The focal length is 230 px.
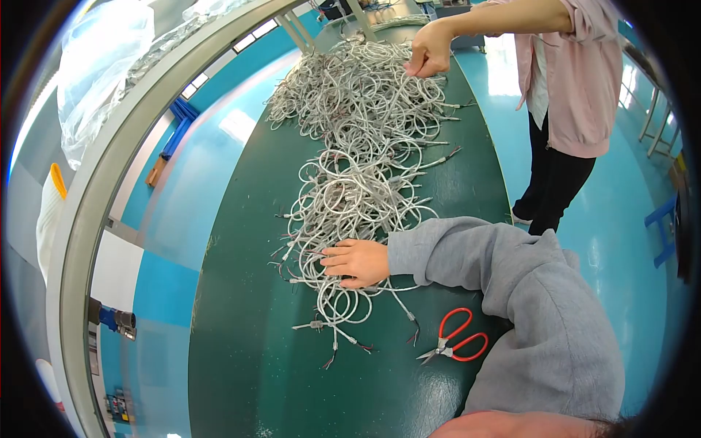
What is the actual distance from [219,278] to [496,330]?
0.787 metres

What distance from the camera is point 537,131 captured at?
0.483 meters

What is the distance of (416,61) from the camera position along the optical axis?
256 mm

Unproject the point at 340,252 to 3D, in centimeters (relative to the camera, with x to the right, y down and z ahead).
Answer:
(-2.1, 4.7, 42.7)

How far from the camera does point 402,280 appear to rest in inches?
16.14

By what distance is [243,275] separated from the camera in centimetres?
60.7

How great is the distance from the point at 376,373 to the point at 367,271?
202 millimetres

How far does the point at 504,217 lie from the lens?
0.368 m

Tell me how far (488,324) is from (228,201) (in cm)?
93.2

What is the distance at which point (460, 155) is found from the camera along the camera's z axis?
0.457 metres

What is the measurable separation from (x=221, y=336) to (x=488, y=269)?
2.380ft

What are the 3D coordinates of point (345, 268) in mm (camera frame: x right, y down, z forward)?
(-10, 74, 405)

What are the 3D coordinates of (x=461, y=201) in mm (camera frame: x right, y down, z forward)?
(225, -53, 415)

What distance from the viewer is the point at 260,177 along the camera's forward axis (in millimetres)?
774

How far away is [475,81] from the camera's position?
4.262 feet

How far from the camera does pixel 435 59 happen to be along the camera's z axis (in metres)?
0.232

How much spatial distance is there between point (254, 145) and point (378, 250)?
844 millimetres

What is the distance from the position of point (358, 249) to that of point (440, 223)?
0.493 ft
